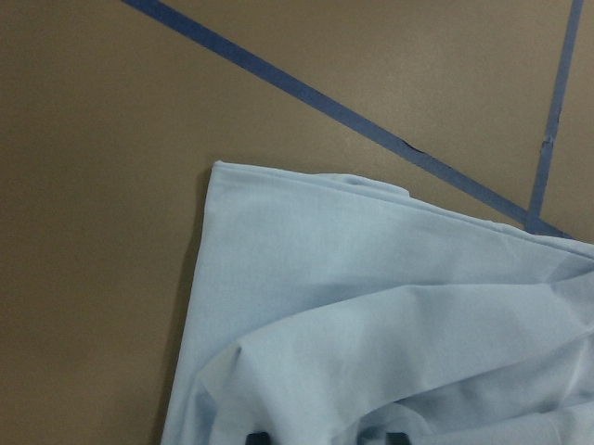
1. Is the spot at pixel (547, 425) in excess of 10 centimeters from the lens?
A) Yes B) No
A
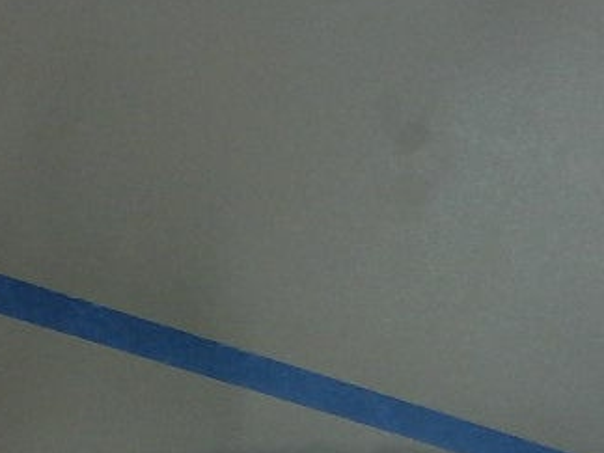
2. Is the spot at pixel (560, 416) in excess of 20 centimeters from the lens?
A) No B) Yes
B
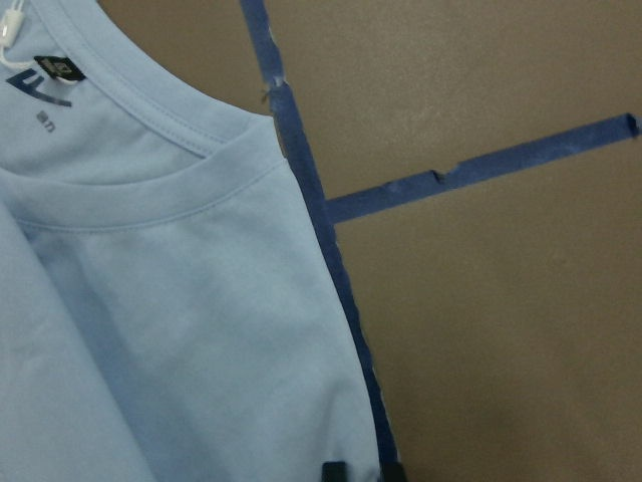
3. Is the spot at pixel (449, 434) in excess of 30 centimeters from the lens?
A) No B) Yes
A
